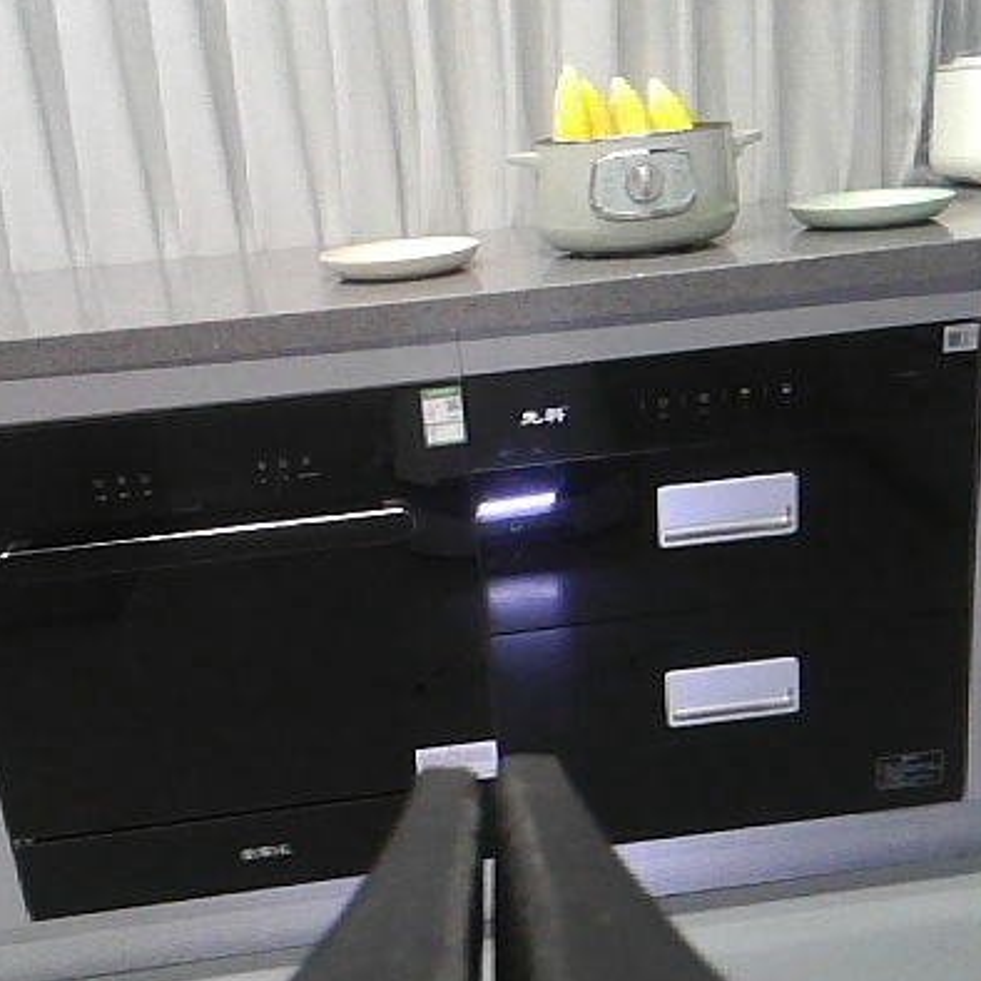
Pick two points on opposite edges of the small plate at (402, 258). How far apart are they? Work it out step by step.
True size ≈ 17.0 cm
Edge pixels: (328, 265), (474, 252)
Apparent size = √((474 - 328)² + (265 - 252)²) = 147 px
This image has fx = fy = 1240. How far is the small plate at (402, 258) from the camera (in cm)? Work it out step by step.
Depth = focal length · true size / apparent size = 1240 · 17.0 / 147 = 143.4 cm
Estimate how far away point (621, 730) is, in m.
1.516
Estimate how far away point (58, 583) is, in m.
1.397
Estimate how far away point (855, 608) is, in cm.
148.6
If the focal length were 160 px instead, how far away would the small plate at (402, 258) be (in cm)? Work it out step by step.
Depth = focal length · true size / apparent size = 160 · 17.0 / 147 = 18.5 cm
